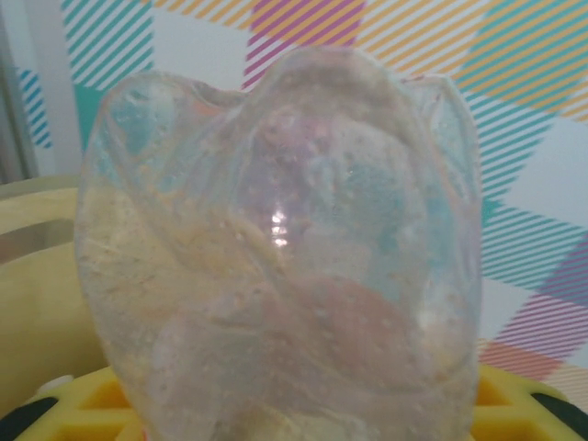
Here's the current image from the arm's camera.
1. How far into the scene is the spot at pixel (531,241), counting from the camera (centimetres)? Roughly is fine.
36 centimetres
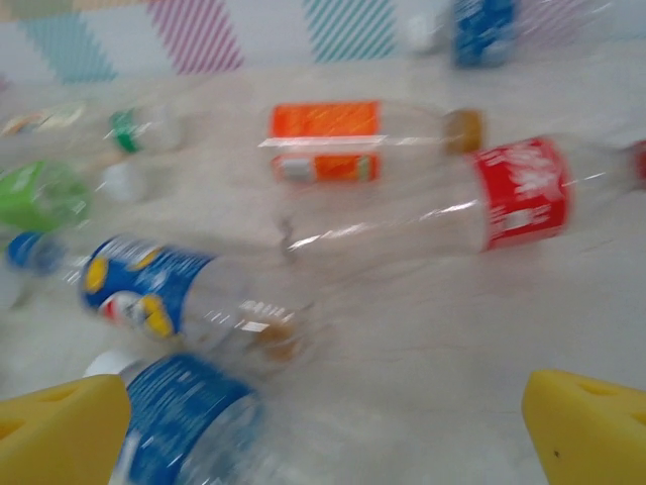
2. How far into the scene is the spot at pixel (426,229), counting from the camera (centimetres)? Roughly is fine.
26 centimetres
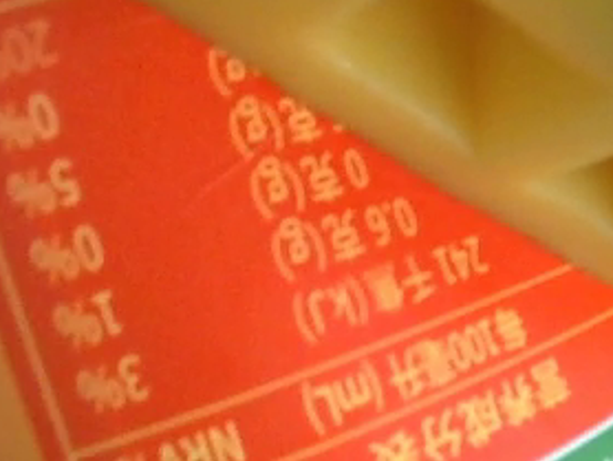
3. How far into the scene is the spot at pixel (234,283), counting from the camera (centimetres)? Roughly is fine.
5 centimetres
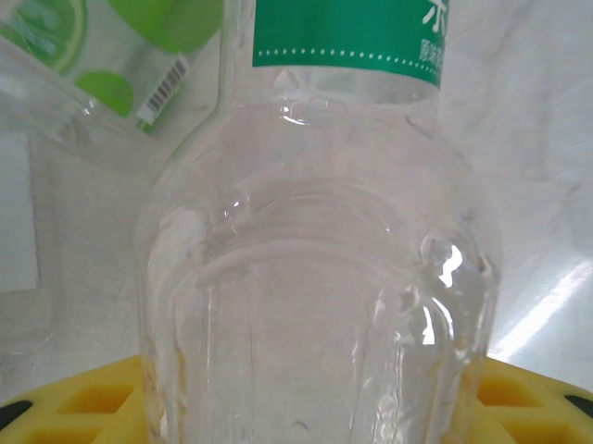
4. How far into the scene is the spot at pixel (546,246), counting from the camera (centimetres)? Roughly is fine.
19 centimetres
